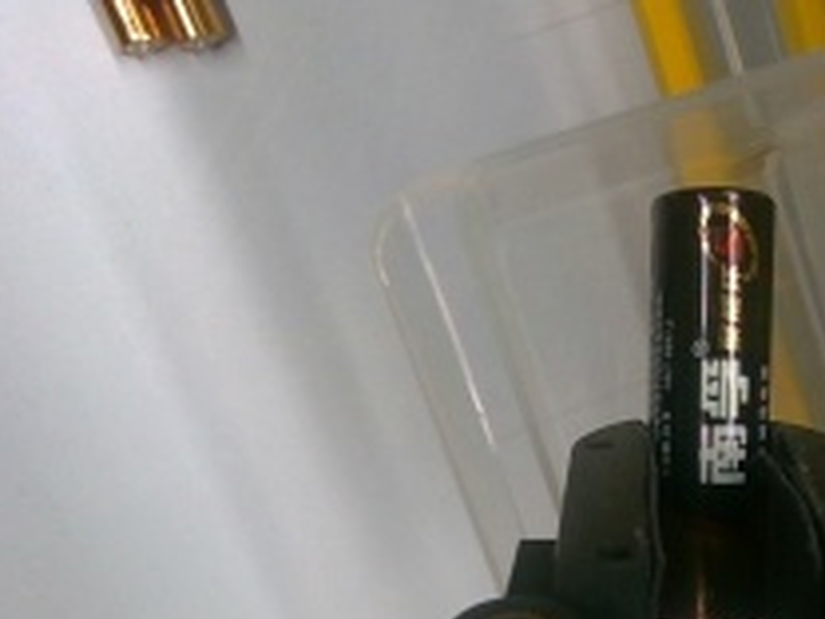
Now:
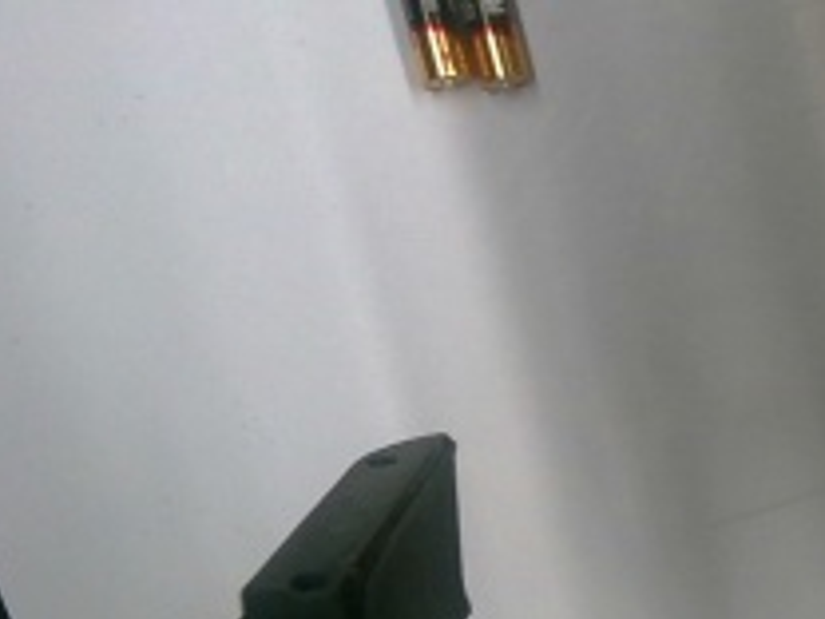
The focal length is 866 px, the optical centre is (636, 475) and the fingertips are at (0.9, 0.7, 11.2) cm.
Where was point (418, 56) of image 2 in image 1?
[110, 23]
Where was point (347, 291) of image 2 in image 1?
[85, 257]
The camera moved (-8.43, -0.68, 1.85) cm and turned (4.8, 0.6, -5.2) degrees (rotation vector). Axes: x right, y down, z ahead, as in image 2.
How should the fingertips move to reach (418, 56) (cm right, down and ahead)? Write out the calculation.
Match in image 1: (110, 23)
Lens distortion: small
Corrected for the turn = (110, 23) rotated by (-4.8, -0.6, 5.2) degrees = (158, 65)
Parallax in x = 158 - 418 = -260 px
Pixels from centre = 158 - 636 = -478 px
Depth = (focal length * move right - pixels from centre * move ahead) / parallax = (866 * (-8.43) - (-478) * 1.85) / (-260) = (-7300.38 - (-884.3)) / (-260) = -6416.08 / (-260) = 24.7 cm
Right of the camera = (x - centre x) * depth / focal length = (418 - 636) * 24.7 / 866 = -6.2 cm
Down from the camera = (y - centre y) * depth / focal length = (56 - 475) * 24.7 / 866 = -12.0 cm
Offset = (right, down, depth) - fingertips = (-6.2, -12.0, 24.7) - (0.9, 0.7, 11.2) = (-7.1, -12.7, 13.5) cm
If I closed now, would that point be between the fingertips? no
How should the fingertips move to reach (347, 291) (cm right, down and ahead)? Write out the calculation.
Match in image 1: (85, 257)
Lens distortion: small
Corrected for the turn = (85, 257) rotated by (-4.8, -0.6, 5.2) degrees = (102, 283)
Parallax in x = 102 - 347 = -245 px
Pixels from centre = 102 - 636 = -534 px
Depth = (focal length * move right - pixels from centre * move ahead) / parallax = (866 * (-8.43) - (-534) * 1.85) / (-245) = (-7300.38 - (-987.9)) / (-245) = -6312.48 / (-245) = 25.8 cm
Right of the camera = (x - centre x) * depth / focal length = (347 - 636) * 25.8 / 866 = -8.6 cm
Down from the camera = (y - centre y) * depth / focal length = (291 - 475) * 25.8 / 866 = -5.5 cm
Offset = (right, down, depth) - fingertips = (-8.6, -5.5, 25.8) - (0.9, 0.7, 11.2) = (-9.5, -6.2, 14.6) cm
If I closed now, would that point be between the fingertips? no
